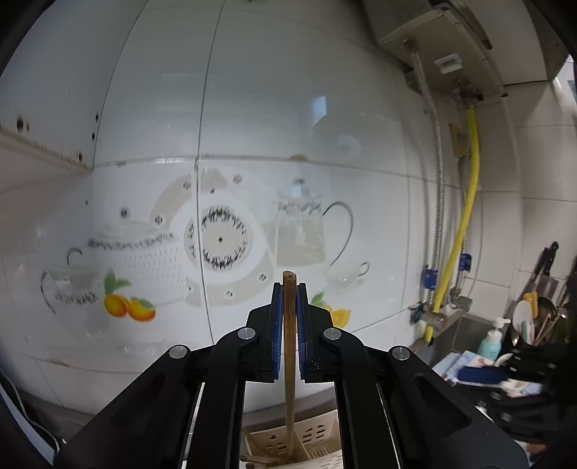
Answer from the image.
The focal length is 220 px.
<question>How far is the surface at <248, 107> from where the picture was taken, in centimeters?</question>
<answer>That's 22.2 centimeters.</answer>
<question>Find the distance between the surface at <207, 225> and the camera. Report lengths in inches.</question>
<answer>Roughly 8.6 inches from the viewpoint.</answer>
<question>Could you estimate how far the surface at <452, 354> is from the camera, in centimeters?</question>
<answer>I'd estimate 41.2 centimeters.</answer>
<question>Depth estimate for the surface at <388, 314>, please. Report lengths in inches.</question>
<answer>The surface at <388, 314> sits about 13.8 inches away.</answer>
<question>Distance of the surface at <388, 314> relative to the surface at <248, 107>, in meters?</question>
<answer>Somewhere around 0.384 meters.</answer>
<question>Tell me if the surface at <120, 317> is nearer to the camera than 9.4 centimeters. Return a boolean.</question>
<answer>False</answer>
